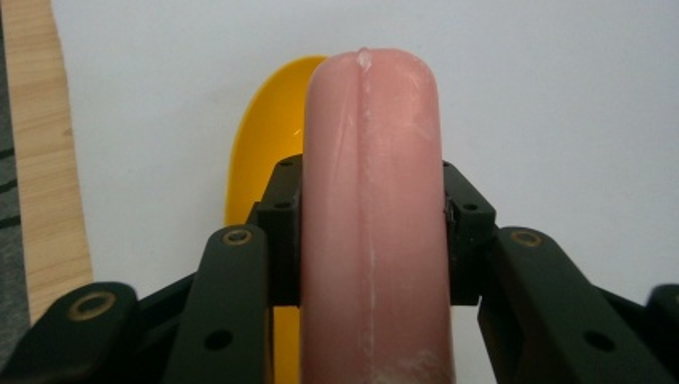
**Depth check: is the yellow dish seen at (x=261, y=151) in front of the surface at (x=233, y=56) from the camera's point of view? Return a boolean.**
True

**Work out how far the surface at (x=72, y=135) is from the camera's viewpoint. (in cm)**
Looks like 17.8cm.

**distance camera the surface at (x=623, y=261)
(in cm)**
About 17.2cm from the camera.

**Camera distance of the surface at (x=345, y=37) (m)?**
It's about 0.201m away.

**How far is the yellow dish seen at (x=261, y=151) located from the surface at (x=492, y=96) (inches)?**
About 5.4in.

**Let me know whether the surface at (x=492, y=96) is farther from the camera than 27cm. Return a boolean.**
False

